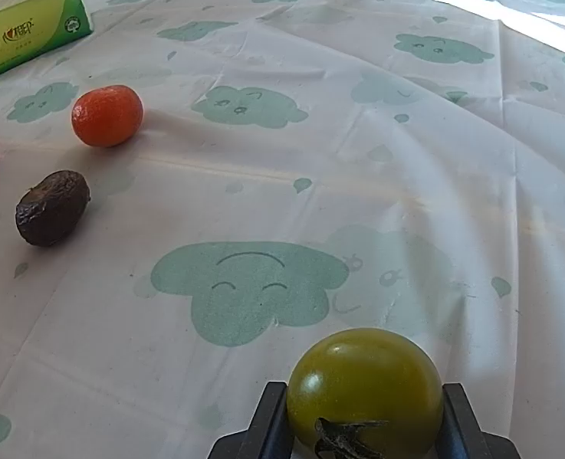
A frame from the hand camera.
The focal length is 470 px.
Q1. What's the camera depth reading for the spot at (60, 191), in millimeters?
A1. 180

Q2. Give me the depth of the spot at (269, 444). (Unit: millimeters)
A2. 92

Q3. Who's farther from the camera here, the spot at (248, 83) or the spot at (283, 29)?
A3. spot at (283, 29)

Q4. please estimate depth for the spot at (564, 421)
(Unit: millimeters)
A4. 107

Q5. Give the depth of the spot at (342, 457) relative to the camera. (Unit: millimeters)
A5. 97

Q6. Is the spot at (213, 404) less than 80 millimeters away from where the picture was taken? Return a boolean.
A6. False

